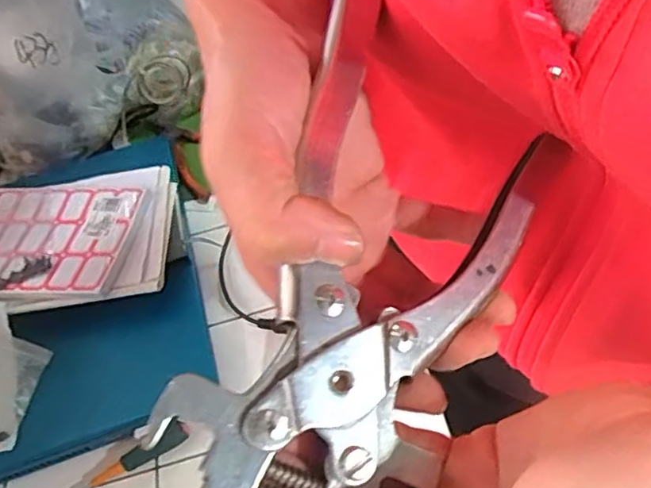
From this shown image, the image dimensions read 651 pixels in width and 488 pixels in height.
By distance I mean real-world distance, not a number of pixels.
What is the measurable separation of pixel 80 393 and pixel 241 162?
39.0 cm

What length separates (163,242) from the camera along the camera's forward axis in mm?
543

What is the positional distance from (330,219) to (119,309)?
15.66 inches

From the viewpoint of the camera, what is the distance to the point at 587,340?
0.800 feet

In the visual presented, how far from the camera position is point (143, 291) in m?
0.511

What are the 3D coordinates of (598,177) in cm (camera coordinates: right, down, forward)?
(11.1, -2.7, 22.9)

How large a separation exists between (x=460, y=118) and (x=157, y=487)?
0.359 m

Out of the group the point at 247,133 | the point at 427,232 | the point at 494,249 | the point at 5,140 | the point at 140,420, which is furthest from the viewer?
the point at 5,140

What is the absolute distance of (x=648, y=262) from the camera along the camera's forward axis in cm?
21.4

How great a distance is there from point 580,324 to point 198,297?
0.364 metres

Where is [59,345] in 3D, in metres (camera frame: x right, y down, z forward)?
(-0.210, 0.083, 0.505)

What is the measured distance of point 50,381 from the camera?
1.621ft

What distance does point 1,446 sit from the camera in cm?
47.4

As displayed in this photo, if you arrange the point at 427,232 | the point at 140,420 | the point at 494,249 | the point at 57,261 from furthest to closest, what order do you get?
the point at 57,261
the point at 140,420
the point at 427,232
the point at 494,249

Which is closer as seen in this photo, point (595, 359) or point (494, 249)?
point (494, 249)

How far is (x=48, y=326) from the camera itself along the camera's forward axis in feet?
1.684

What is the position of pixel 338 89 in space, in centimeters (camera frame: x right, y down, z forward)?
(0.5, -4.9, 19.4)

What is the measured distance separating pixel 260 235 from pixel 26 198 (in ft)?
1.636

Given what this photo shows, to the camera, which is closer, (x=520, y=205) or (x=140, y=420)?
(x=520, y=205)

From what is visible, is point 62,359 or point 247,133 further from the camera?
point 62,359

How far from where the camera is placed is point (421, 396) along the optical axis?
0.183 m

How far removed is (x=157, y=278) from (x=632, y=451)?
43.9 cm

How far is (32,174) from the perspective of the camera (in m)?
0.692
